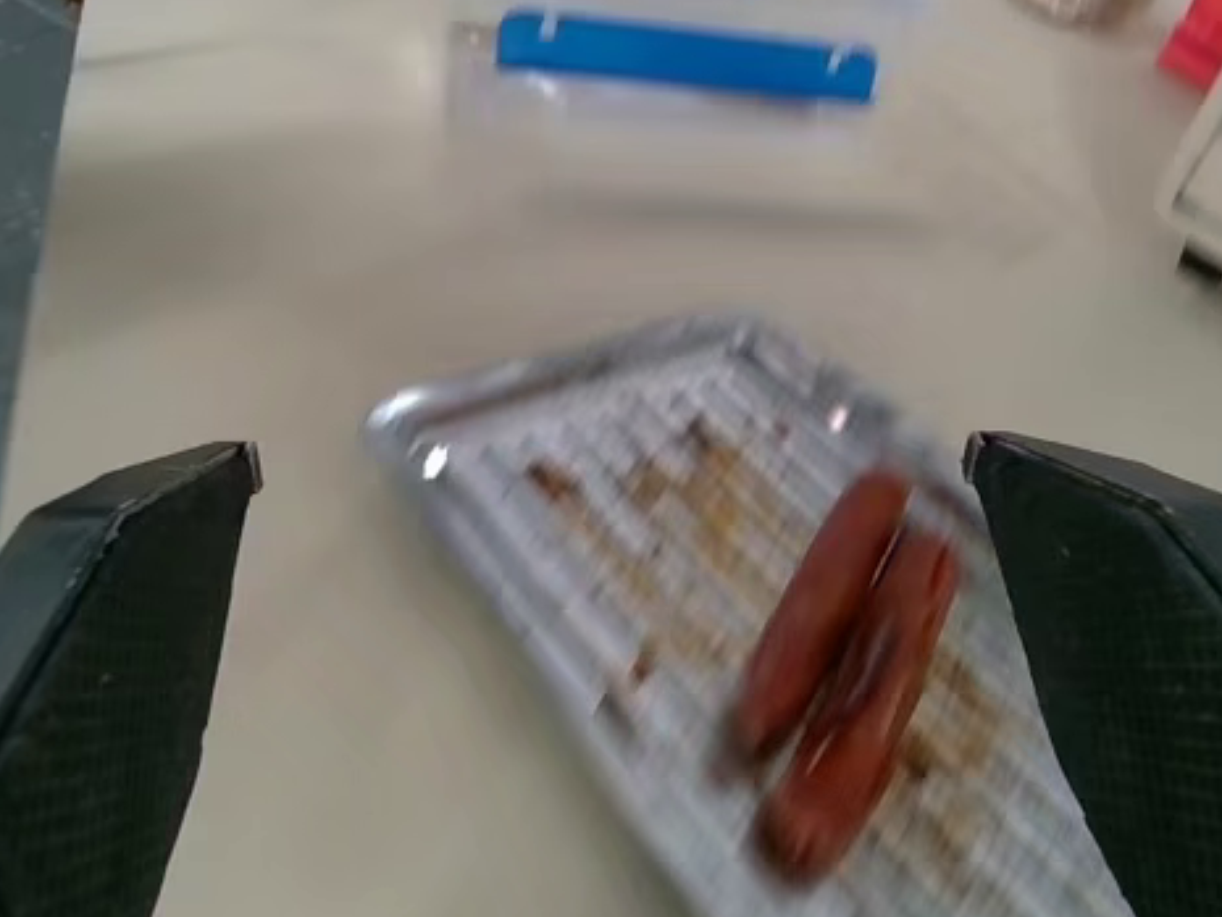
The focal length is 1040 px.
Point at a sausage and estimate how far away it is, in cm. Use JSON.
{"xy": [834, 781], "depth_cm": 19.3}
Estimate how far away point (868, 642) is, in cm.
21.8
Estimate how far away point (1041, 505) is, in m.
0.089
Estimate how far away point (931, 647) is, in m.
0.220
